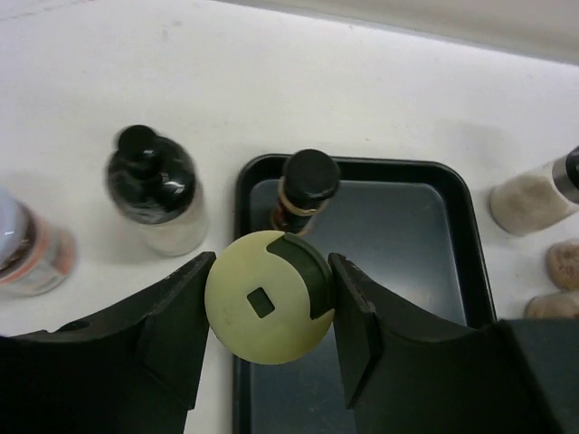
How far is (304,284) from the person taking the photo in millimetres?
124

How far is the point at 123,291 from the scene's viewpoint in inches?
11.96

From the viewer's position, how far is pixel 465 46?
0.46 metres

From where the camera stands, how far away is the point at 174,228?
253mm

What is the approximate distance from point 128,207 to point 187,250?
0.337ft

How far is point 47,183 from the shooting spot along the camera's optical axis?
1.060 feet

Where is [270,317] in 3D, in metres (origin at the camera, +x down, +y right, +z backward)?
(0.033, -0.004, -0.121)

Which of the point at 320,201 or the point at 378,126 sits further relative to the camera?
the point at 378,126

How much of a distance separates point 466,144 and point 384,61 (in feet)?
0.46

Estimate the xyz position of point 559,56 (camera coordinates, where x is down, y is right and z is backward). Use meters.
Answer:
(-0.231, 0.387, -0.488)

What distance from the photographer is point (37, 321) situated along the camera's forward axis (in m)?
0.29

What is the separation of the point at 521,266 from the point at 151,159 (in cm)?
37.9

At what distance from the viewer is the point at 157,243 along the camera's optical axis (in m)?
0.28

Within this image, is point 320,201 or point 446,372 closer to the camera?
point 446,372

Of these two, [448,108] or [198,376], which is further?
[448,108]

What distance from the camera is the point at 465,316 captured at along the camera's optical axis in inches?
13.47

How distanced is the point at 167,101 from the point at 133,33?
0.323 ft

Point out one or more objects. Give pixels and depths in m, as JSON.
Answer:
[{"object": "black tray", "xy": [425, 235], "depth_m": 0.364}, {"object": "red-labelled jar", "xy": [27, 245], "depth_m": 0.236}, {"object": "round cream-yellow cap", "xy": [254, 303], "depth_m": 0.122}, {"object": "black-capped brown bottle", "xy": [305, 190], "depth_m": 0.244}]
